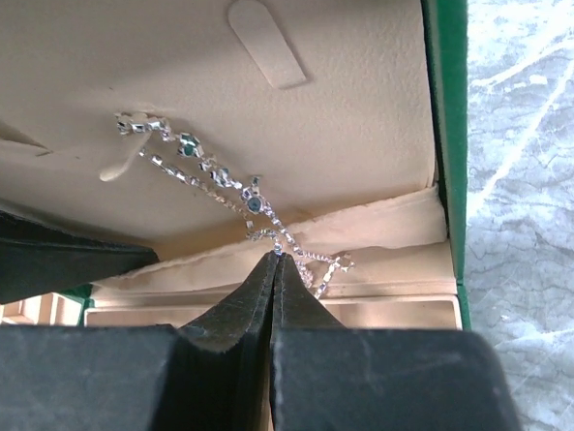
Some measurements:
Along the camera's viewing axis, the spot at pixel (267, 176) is 123 mm out.
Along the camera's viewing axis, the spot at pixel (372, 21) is 69 mm out.
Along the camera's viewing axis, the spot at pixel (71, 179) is 129 mm out.
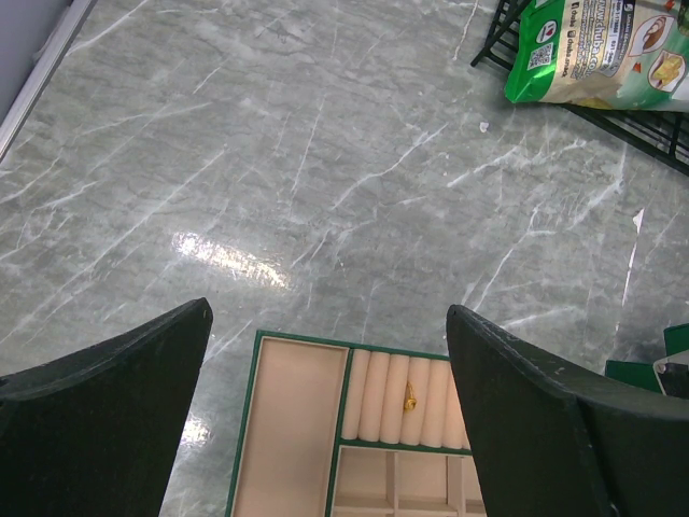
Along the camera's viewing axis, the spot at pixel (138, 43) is 320 mm out.
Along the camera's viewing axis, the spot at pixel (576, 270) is 375 mm out.
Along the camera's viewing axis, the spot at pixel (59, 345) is 281 mm out.
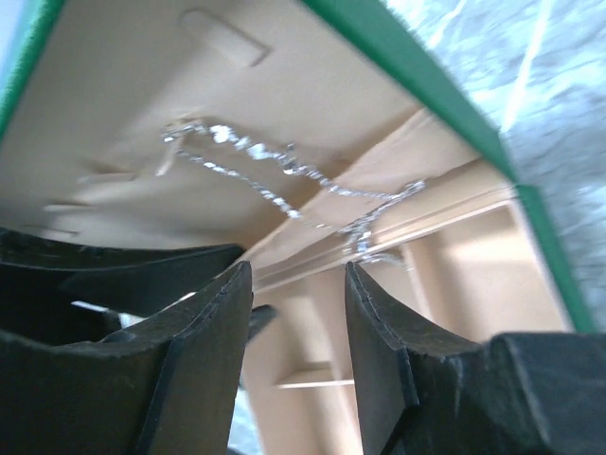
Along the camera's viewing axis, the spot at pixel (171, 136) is 143 mm out.
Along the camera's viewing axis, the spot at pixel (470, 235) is 228 mm out.
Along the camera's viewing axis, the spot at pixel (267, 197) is 198 mm out.
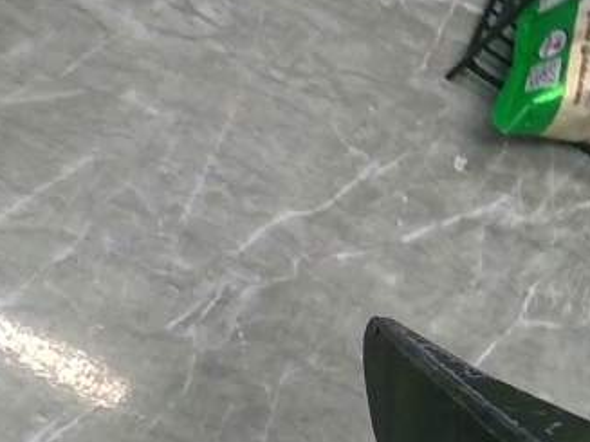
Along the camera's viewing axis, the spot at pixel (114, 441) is 333 mm out.
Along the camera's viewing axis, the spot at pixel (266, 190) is 406 mm out.
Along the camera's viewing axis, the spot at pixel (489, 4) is 500 mm out.
